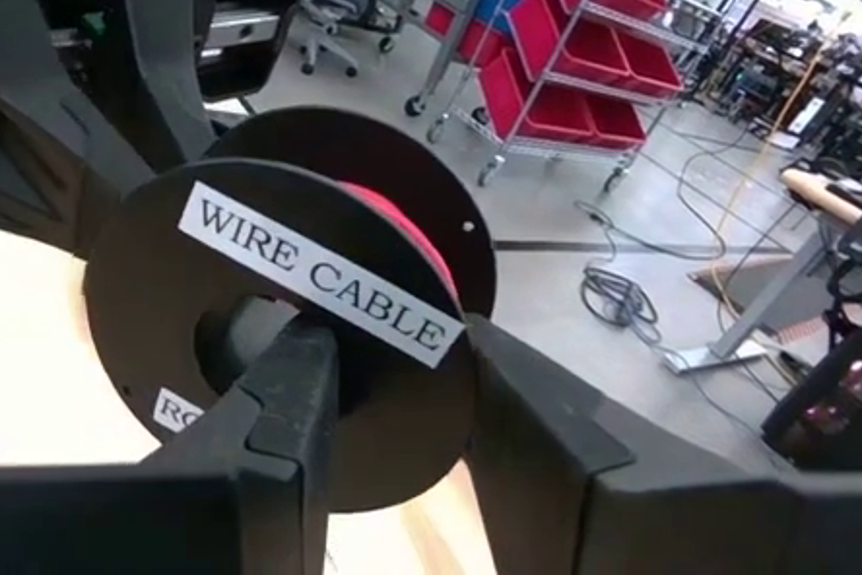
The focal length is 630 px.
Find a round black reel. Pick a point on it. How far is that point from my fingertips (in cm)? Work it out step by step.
Where the fingertips would meet: pixel (402, 336), depth ≈ 10.9 cm
Round black reel: pixel (323, 138), depth ≈ 12.4 cm
Ahead = object depth - fingertip depth = 12.4 - 10.9 = 1.5 cm
Right of the fingertips ≈ -1.4 cm
Down from the fingertips ≈ -3.6 cm
Total distance = √(ahead² + right² + down²) = √(1.5² + (-1.4)² + (-3.6)²) = 4.1 cm
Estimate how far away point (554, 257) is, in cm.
265.7
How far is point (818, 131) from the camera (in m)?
4.860
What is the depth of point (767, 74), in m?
5.162
